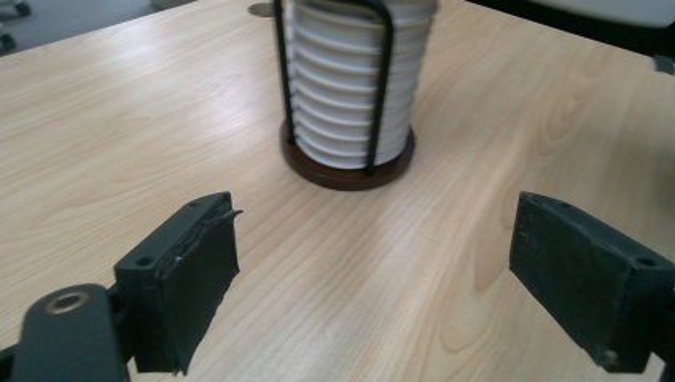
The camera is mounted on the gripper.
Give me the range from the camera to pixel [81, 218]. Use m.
about 0.218 m
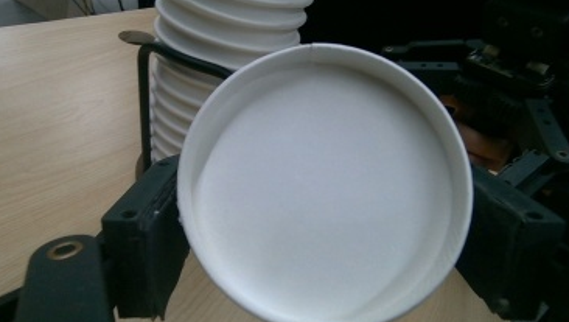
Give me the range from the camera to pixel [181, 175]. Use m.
about 0.075 m
